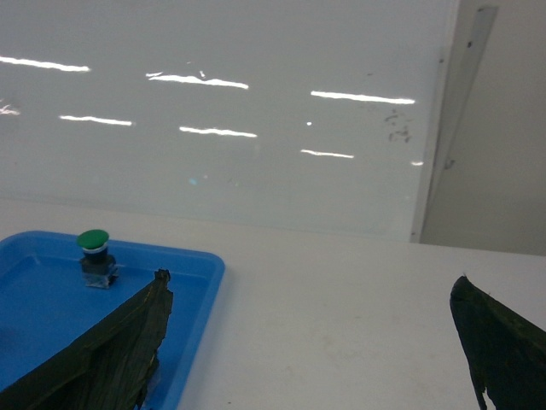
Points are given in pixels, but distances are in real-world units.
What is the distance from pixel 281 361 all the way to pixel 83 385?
364 mm

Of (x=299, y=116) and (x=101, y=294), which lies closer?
(x=101, y=294)

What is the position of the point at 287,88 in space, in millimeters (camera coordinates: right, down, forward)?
(13, -225, 610)

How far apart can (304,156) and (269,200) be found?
106mm

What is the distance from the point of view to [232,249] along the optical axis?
1.882ft

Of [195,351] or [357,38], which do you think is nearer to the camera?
[195,351]

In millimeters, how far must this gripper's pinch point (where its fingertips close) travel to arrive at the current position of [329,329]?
373

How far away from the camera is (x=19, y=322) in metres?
0.411

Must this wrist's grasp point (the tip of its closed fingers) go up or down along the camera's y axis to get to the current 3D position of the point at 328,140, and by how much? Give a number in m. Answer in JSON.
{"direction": "up", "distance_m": 0.159}

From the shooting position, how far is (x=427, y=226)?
2.208 feet

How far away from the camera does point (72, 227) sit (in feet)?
1.922

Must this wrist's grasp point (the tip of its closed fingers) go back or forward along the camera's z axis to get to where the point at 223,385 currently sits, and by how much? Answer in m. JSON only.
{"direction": "forward", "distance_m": 0.265}

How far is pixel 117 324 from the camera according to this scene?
0.254 ft

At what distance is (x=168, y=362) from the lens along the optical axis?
38.1cm

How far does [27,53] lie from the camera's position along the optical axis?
0.612 m

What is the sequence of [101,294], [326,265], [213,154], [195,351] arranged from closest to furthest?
1. [195,351]
2. [101,294]
3. [326,265]
4. [213,154]

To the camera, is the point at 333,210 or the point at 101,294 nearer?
the point at 101,294

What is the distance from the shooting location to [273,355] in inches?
15.91

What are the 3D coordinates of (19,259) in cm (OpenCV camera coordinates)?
(-37.9, 6.4, 50.0)

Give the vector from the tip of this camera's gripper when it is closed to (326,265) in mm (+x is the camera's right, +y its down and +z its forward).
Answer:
(67, 59, 462)

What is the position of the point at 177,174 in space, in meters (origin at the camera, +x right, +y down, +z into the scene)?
(-0.195, -0.076, 0.652)

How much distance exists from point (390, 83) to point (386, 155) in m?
0.127

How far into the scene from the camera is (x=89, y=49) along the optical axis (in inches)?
23.81

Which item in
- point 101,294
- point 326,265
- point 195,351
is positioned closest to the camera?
point 195,351

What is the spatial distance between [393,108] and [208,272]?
427 mm

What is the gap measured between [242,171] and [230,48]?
21.5cm

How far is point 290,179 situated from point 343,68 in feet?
0.709
